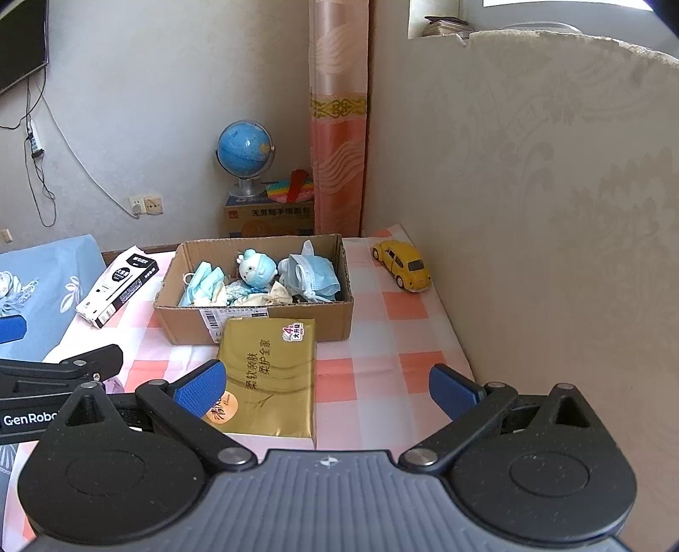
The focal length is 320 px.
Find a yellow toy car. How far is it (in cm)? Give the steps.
Position in the image: (402, 259)
Opposite edges: (392, 274), (418, 252)
Size in pixels = sqrt((418 - 392)^2 + (274 - 252)^2) = 34 px
True size ≈ 5.1 cm
Distance from the camera = focal length * true size / size in pixels = 320 * 5.1 / 34 = 48.0 cm
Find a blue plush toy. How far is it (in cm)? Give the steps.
Position in the image: (258, 271)
Opposite edges: (246, 282), (264, 254)
Size in pixels = sqrt((264 - 246)^2 + (282 - 254)^2) = 33 px
True size ≈ 4.4 cm
Distance from the camera = focal length * true size / size in pixels = 320 * 4.4 / 33 = 42.7 cm
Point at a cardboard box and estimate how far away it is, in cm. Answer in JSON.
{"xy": [187, 325], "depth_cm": 33.7}
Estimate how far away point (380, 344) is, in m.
0.37
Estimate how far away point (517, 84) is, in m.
0.21
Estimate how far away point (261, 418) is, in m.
0.24
